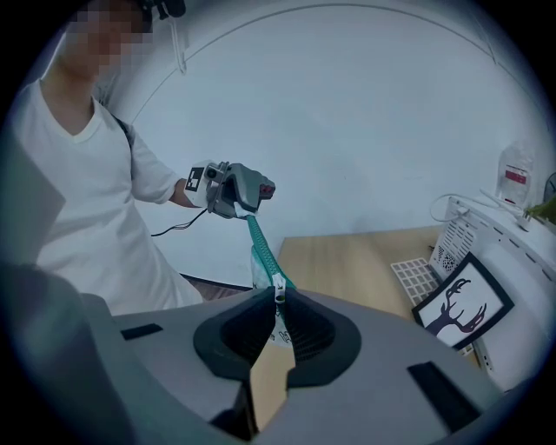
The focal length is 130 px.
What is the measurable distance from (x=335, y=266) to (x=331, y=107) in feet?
2.374

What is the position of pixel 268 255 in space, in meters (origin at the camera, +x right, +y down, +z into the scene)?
(-0.012, 0.032, 0.125)

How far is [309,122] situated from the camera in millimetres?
549

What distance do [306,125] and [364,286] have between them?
724 mm

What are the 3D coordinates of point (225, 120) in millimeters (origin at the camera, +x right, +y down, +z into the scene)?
(-316, -592, 614)

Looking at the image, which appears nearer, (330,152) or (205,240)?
(330,152)

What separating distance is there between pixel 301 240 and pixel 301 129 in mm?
573

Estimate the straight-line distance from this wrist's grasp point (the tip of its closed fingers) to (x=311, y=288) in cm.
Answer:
34.4

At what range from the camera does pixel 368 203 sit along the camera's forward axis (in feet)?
2.127

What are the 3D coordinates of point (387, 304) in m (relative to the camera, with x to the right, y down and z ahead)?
(0.297, 0.226, 0.267)

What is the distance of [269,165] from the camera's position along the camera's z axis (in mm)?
683

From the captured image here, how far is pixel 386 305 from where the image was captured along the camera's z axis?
0.874 ft

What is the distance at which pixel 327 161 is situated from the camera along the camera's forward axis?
0.610 m

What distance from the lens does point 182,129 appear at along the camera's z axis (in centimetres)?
67.0

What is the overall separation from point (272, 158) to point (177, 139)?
2.423 feet

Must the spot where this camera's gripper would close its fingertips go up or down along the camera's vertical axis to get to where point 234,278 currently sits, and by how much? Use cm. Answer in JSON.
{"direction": "down", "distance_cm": 51.2}

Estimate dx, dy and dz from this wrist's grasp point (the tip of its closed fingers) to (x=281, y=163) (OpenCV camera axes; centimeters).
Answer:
(1.6, -36.7, 55.8)

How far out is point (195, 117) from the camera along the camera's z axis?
0.629m

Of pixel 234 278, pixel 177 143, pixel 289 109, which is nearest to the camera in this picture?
pixel 289 109

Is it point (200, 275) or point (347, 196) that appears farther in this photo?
point (200, 275)

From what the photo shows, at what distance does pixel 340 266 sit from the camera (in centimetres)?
44.9

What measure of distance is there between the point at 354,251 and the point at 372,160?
0.469 metres

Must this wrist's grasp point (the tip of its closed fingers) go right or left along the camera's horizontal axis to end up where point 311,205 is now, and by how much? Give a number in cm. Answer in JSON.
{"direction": "right", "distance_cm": 18.2}

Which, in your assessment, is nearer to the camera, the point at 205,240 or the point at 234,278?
the point at 205,240

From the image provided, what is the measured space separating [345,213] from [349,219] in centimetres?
4.7

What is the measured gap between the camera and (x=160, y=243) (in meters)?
1.265

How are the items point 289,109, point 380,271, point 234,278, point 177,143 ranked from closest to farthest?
1. point 380,271
2. point 289,109
3. point 177,143
4. point 234,278
